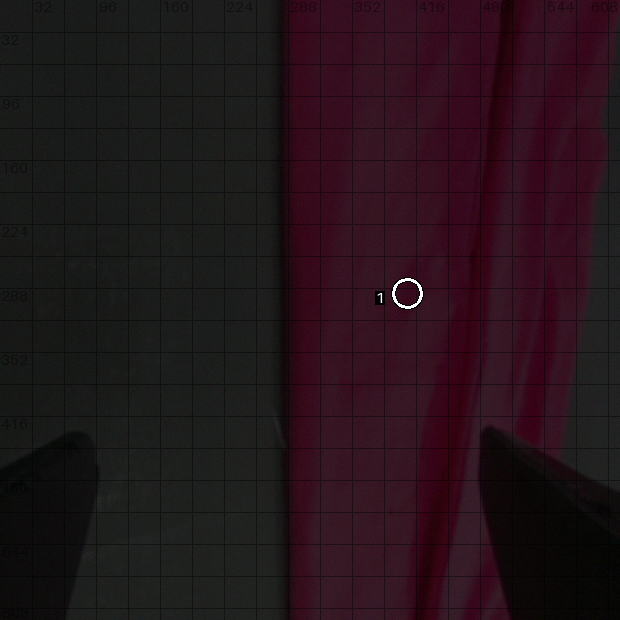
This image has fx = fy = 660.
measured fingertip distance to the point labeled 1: 13cm
